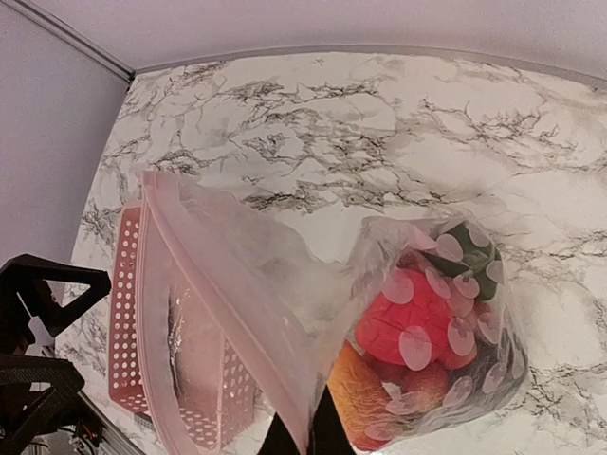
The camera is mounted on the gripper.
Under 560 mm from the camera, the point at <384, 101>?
yes
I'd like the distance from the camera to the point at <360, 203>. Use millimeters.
368
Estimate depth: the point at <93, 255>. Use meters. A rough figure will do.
0.57
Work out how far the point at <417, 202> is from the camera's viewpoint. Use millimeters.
341
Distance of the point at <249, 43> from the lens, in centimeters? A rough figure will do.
50
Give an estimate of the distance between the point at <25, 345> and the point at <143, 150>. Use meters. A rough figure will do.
0.46
